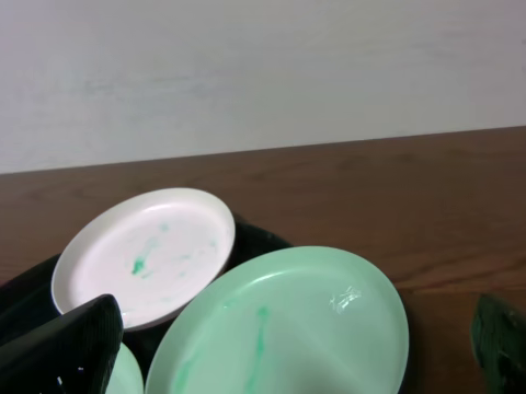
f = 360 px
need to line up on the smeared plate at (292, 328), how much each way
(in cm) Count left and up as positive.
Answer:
+0.0, -13.4
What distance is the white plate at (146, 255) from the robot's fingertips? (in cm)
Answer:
31.9
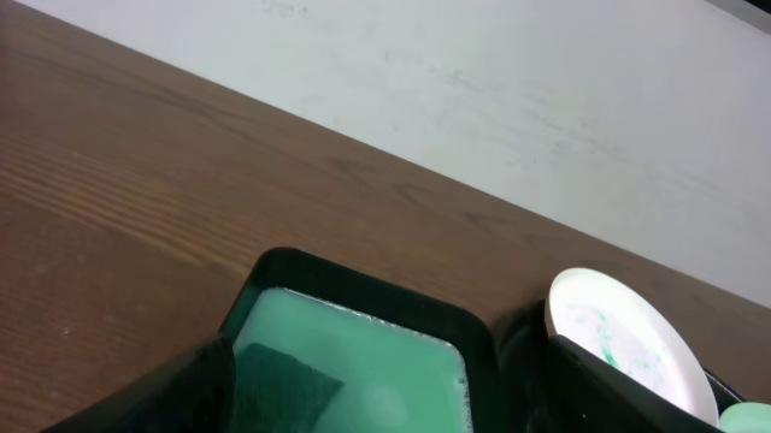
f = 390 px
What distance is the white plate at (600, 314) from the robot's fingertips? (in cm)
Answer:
40.5
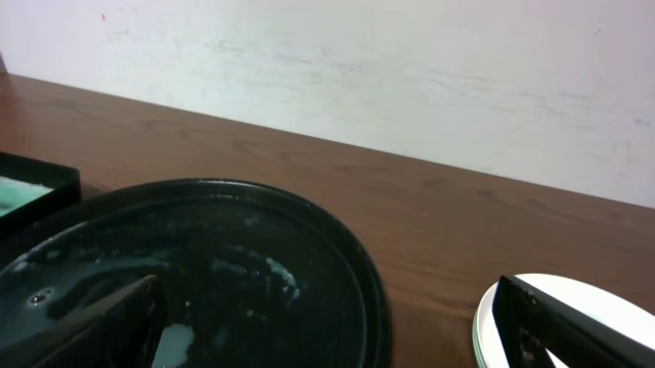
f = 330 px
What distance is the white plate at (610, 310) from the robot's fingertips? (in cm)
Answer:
33.0
